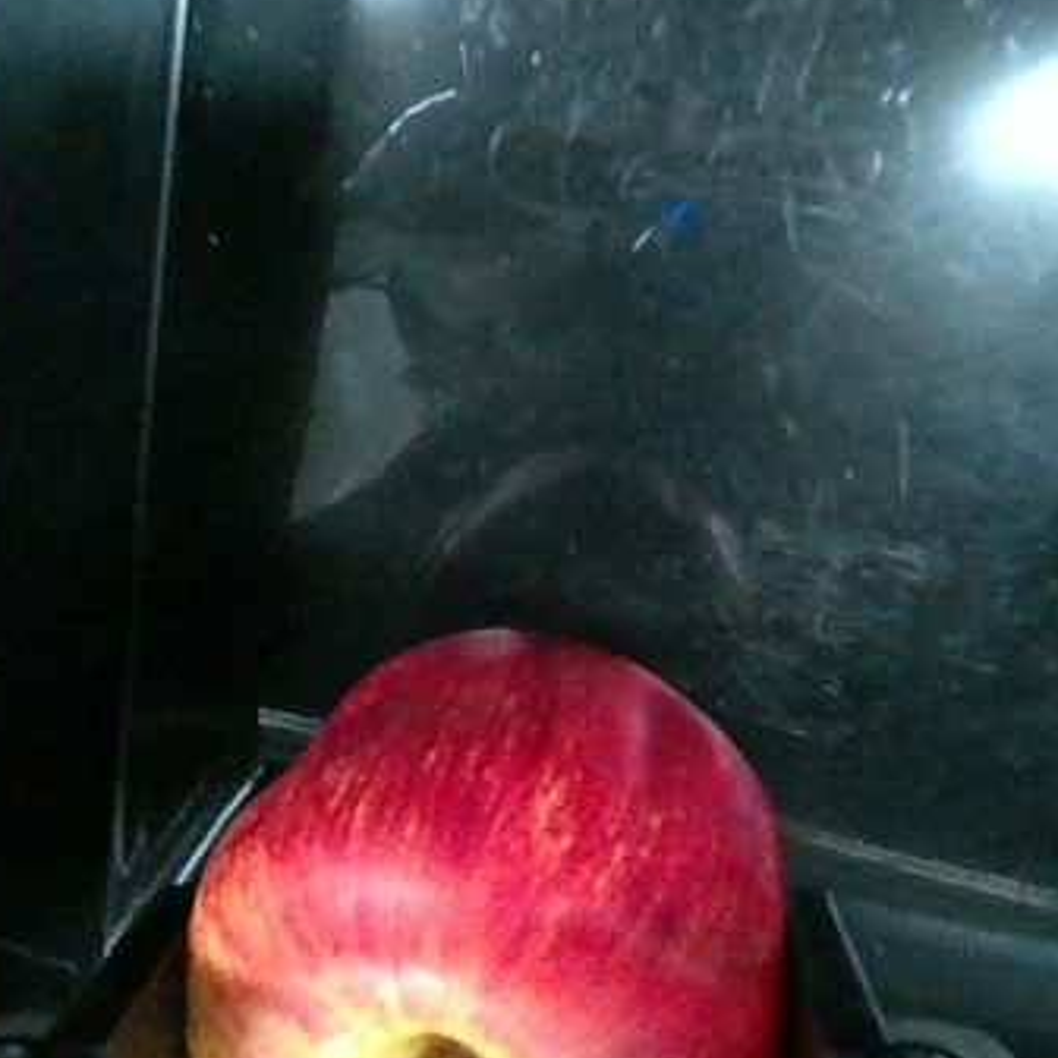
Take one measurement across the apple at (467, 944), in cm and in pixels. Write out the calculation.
True size: about 6.5 cm
Opposite edges: (190, 944), (782, 944)
Size in pixels = 782 - 190 = 592 px
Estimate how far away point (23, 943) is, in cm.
19.3
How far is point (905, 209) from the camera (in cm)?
17.1
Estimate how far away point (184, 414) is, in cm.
19.3
